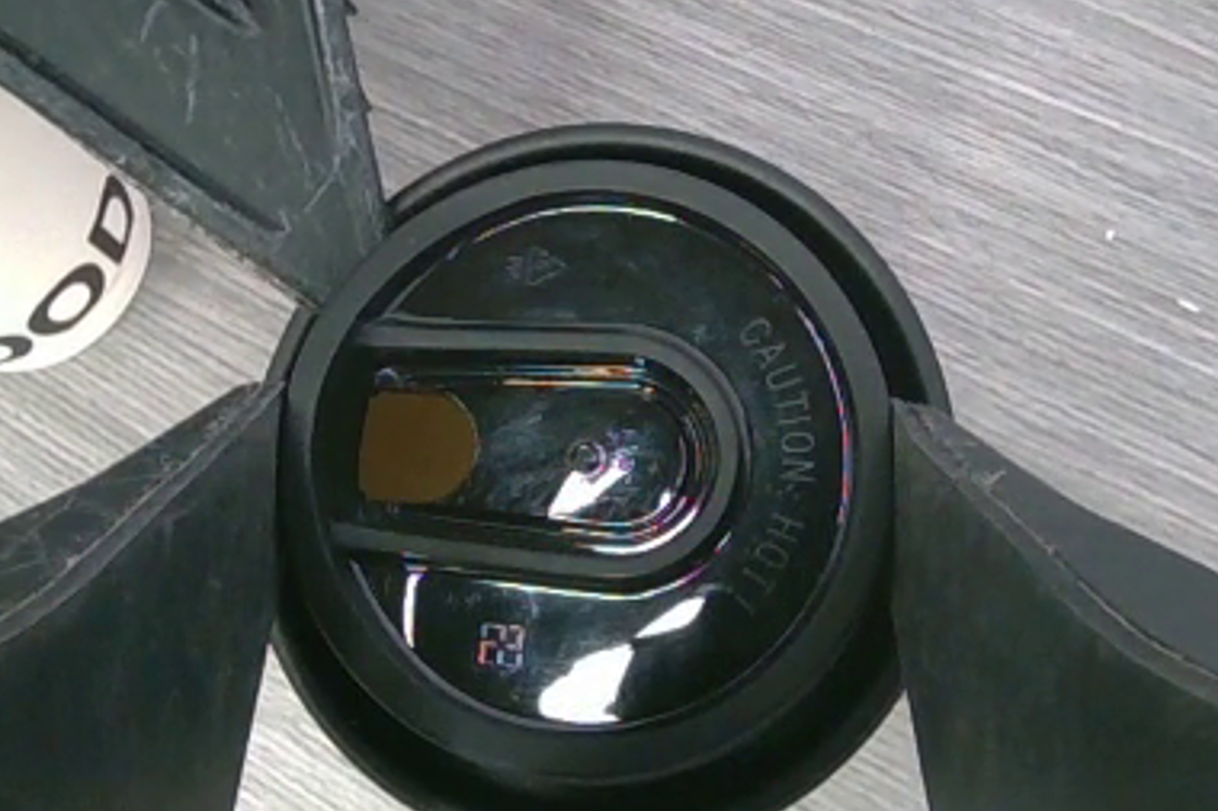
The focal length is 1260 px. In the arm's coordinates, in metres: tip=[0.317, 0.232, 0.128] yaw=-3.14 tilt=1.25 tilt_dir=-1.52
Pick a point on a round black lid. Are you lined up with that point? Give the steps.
Round black lid: pixel (584, 488)
Where the gripper would land if lowered straight down: (580, 441)
Offset right in the image ≈ 0.002 m
Offset up in the image ≈ -0.007 m
Image right, in the arm's axes = (cos(yaw), sin(yaw)) = (cos(-3.14), sin(-3.14)) = (-1.000, -0.002)
Image up, in the arm's axes = (-sin(yaw), cos(yaw)) = (0.002, -1.000)
Move = offset right · image right + offset up · image up = 0.002 · (-1.000, -0.002) + (-0.007) · (0.002, -1.000) = (-0.002, 0.007) m
Target = tip + move = (0.317, 0.232) + (-0.002, 0.007) = (0.315, 0.239) m
Distance to move = √((-0.002)² + 0.007²) = 0.007 m
Lined up (within 0.02 m)? 0.007 < 0.02, so yes
